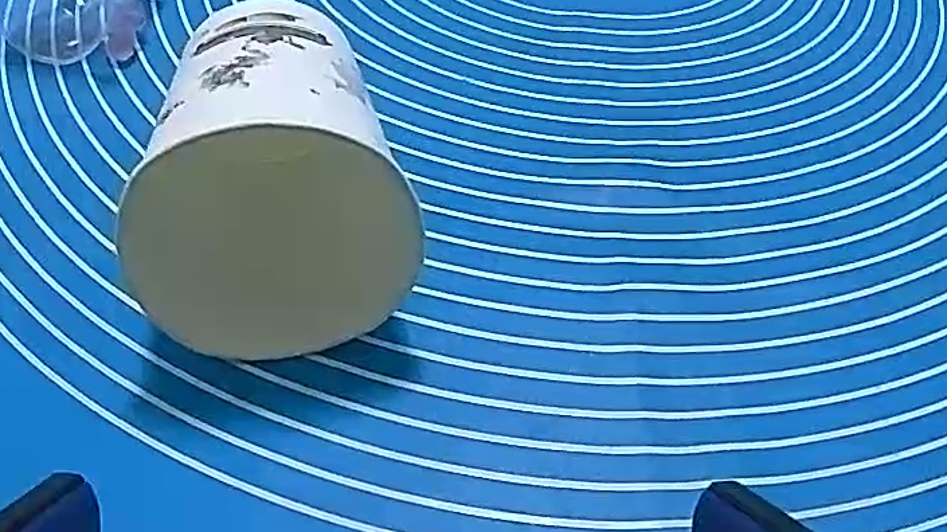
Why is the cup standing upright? It isn't; it's lying on its side.
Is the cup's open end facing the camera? Yes, the cup's open end faces the camera.
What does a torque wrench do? It tightens bolts or nuts to a chosen torque.
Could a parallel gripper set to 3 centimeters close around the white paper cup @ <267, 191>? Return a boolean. False
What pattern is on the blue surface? It has thin white curved lines, one inside another.
